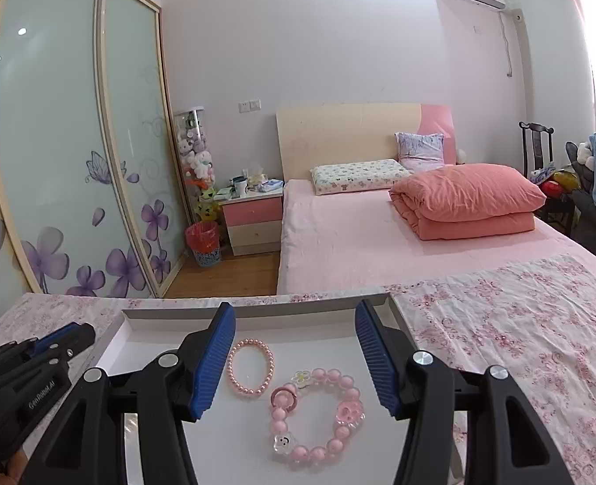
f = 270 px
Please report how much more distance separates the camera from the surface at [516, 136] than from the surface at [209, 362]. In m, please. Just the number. 1.86
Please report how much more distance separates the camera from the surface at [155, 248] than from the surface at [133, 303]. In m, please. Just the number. 1.31
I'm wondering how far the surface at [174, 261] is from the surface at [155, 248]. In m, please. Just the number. 0.28
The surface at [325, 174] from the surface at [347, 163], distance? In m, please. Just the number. 0.36
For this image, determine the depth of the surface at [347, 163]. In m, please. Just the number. 2.03
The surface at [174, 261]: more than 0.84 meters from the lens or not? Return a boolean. true
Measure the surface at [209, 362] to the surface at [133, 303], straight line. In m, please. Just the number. 0.35
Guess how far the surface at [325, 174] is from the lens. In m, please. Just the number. 1.78
